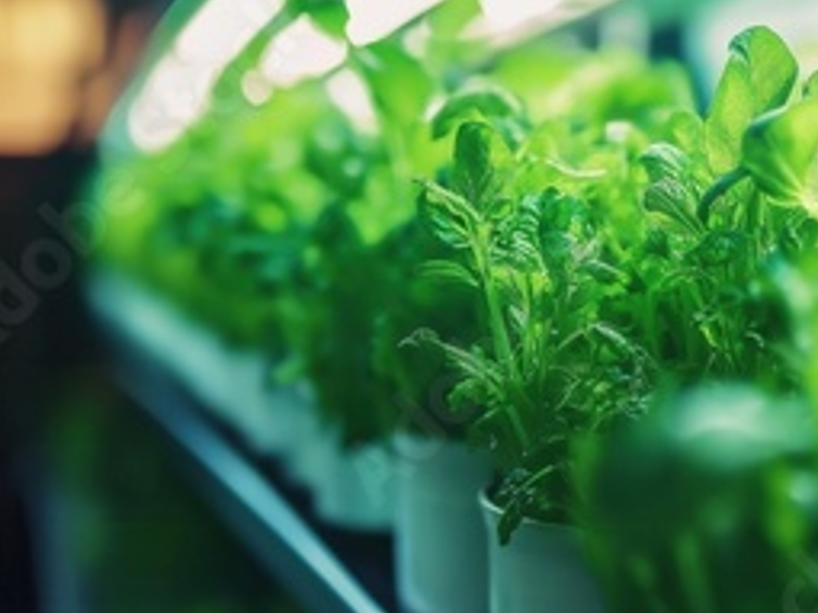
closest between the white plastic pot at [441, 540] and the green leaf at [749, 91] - The green leaf.
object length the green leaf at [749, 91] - 48 mm.
